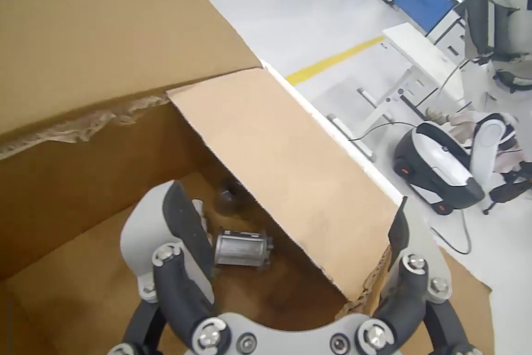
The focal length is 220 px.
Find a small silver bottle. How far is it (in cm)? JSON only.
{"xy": [242, 250], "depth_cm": 25.4}
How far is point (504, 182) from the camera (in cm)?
215.0
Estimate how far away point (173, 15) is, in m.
0.194
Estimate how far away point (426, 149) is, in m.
1.567
